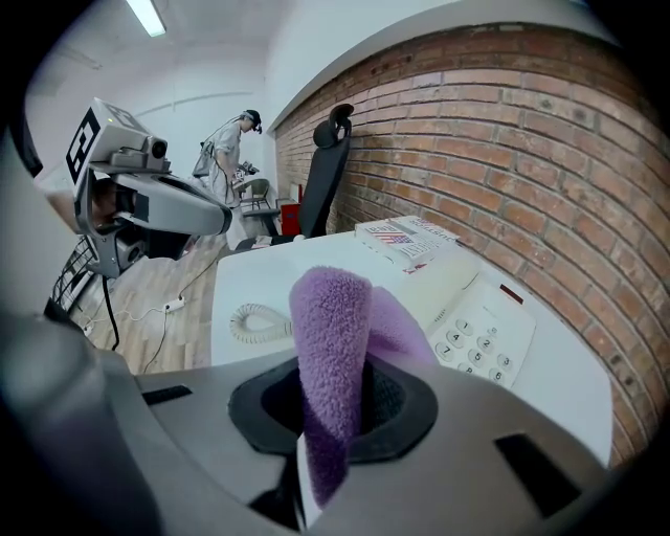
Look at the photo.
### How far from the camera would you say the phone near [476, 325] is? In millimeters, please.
189 millimeters

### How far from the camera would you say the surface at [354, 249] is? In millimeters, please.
349 millimeters

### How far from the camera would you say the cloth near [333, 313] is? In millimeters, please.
68 millimeters

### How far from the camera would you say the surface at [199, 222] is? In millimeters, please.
97 millimeters

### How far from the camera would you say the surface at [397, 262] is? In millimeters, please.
305 millimeters

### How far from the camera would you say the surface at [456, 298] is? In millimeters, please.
236 millimeters

